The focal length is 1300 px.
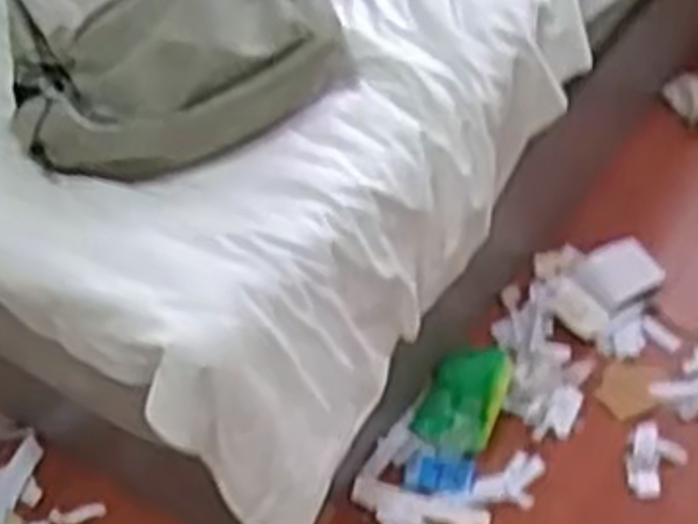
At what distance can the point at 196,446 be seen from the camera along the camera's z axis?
4.328 ft

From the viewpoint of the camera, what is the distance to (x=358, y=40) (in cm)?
150.4

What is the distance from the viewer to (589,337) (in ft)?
5.81

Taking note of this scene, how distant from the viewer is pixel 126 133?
4.295 feet

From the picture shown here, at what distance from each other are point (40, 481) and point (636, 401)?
785 mm

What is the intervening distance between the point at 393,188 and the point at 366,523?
448mm

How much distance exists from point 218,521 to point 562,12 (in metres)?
0.75

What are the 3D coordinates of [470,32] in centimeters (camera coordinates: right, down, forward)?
(13.5, -25.6, 146.9)

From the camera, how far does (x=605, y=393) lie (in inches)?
67.92

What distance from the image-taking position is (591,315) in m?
1.78

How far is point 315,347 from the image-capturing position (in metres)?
1.37

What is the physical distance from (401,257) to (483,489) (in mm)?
369

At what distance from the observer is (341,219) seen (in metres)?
1.35

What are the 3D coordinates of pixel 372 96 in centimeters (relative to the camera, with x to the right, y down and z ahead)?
(2.6, -18.4, 145.9)

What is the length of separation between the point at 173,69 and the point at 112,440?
607 mm

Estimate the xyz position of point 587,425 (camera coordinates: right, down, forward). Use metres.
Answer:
(0.310, 0.213, 1.701)

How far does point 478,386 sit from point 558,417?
0.12 metres

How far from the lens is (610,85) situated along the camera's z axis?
6.783 ft

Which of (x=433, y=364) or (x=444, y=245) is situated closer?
(x=444, y=245)
